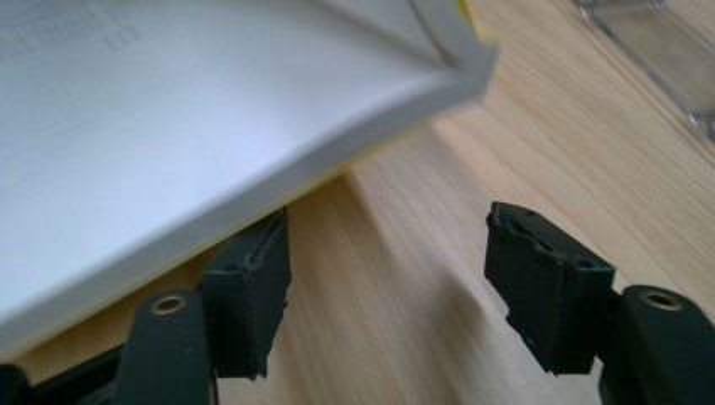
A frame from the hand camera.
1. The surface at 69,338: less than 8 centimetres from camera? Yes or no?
No
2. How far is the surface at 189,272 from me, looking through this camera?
Approximately 9.5 centimetres
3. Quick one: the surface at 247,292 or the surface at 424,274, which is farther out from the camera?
The surface at 424,274
